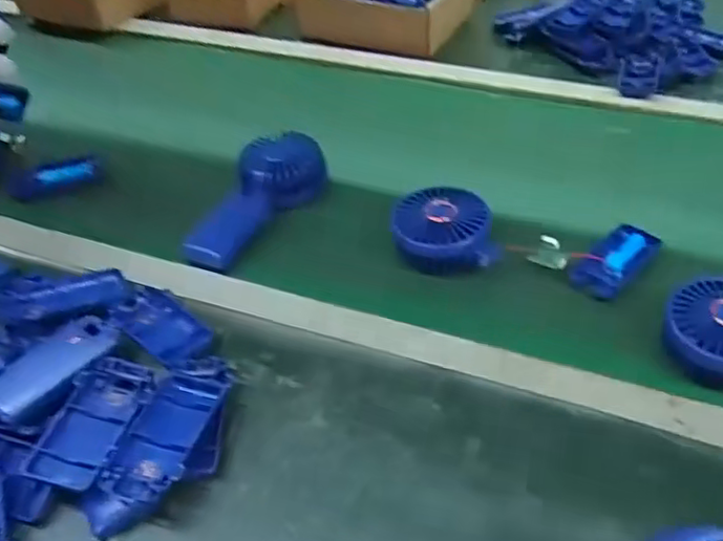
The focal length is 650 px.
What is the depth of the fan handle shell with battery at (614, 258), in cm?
57.7
